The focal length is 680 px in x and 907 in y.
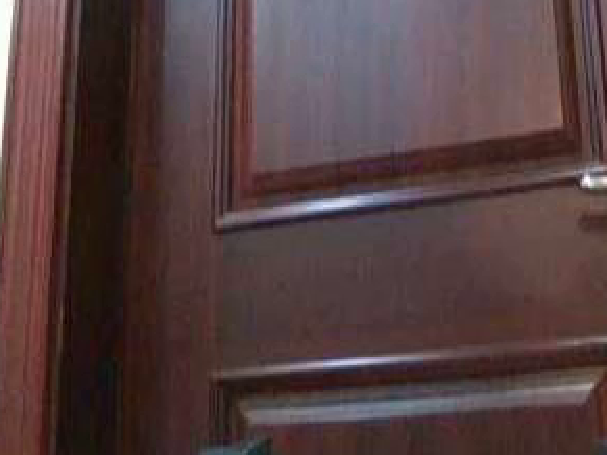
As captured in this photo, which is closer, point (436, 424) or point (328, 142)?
point (436, 424)

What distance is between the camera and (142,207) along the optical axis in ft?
2.747

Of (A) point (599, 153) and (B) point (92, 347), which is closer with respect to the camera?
(A) point (599, 153)

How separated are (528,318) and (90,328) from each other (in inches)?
18.38

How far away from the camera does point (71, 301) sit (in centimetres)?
74.6

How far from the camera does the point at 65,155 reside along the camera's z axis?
2.505 feet

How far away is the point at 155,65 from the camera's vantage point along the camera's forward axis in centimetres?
87.1

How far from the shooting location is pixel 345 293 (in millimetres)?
733

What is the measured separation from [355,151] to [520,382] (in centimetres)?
26.3

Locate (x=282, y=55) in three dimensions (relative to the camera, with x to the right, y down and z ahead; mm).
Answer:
(-22, -153, 815)

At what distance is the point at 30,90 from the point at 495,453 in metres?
0.572

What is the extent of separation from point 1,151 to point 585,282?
62.7 cm

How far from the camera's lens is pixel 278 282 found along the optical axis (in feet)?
2.504

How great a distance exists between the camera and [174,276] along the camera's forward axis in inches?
31.82

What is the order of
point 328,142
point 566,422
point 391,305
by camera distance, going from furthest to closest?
point 328,142
point 391,305
point 566,422

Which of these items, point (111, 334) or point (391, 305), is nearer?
point (391, 305)

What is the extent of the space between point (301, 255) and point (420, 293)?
0.457ft

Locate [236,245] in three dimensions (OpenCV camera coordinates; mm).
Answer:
(-73, 15, 789)

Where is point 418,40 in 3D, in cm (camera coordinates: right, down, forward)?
(13.1, -15.9, 75.7)

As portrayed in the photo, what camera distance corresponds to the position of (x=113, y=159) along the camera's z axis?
0.824m

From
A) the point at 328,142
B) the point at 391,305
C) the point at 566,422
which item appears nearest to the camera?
the point at 566,422

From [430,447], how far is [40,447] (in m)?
0.386

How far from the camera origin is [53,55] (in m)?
0.778
